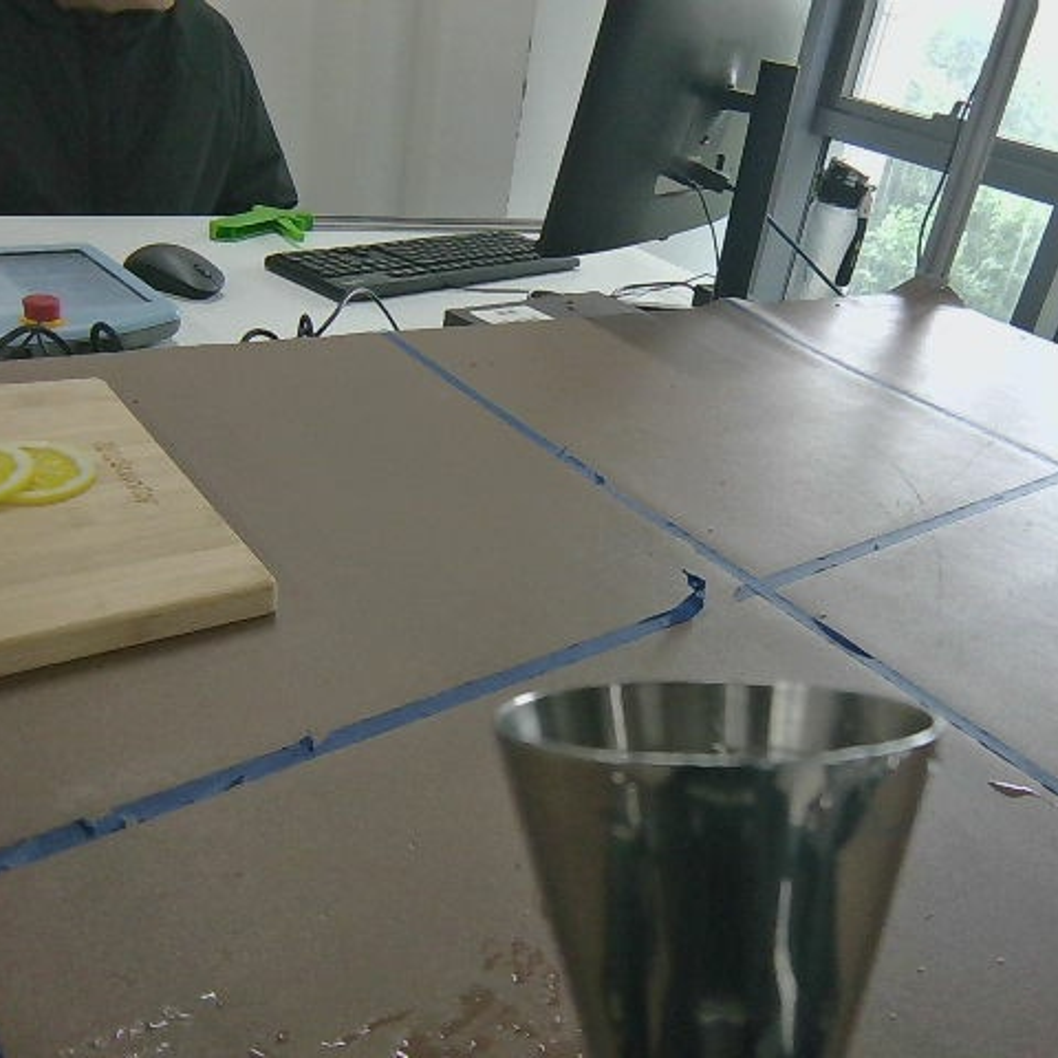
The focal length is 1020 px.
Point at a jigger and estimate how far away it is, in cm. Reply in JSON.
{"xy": [717, 827], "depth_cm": 17.9}
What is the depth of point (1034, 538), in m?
0.698
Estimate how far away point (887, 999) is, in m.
0.337
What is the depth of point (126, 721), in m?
0.381
